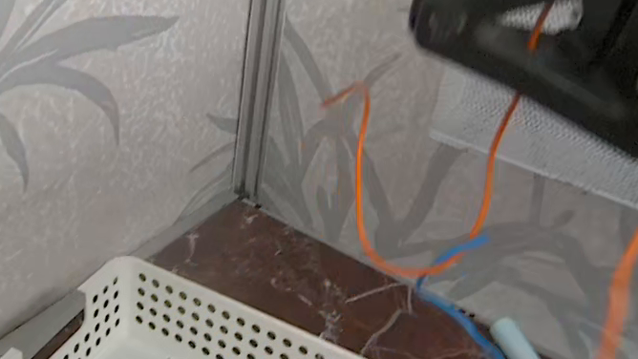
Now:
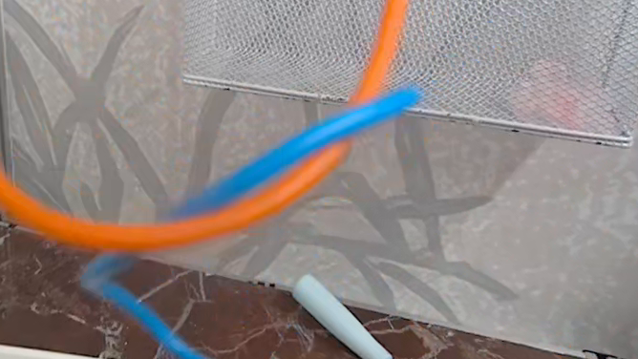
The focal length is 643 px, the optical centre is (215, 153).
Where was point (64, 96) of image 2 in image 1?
[318, 112]
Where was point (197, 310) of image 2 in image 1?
[402, 319]
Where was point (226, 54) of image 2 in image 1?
[470, 118]
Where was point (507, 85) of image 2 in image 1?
out of view
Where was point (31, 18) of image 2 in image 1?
[305, 45]
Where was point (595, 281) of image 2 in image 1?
out of view
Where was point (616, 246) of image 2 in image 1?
out of view
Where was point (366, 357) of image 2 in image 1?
out of view
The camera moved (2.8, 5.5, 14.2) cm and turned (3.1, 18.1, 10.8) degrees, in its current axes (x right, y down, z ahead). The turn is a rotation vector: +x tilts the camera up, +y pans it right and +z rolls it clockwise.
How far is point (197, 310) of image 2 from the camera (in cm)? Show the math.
Match in image 1: (402, 319)
Lens distortion: small, but non-square pixels can throw off triangulation
Depth by eye ≈ 58.8 cm
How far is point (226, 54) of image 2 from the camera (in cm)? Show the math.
Match in image 1: (470, 118)
Lens distortion: small, but non-square pixels can throw off triangulation
Depth by eye ≈ 54.9 cm
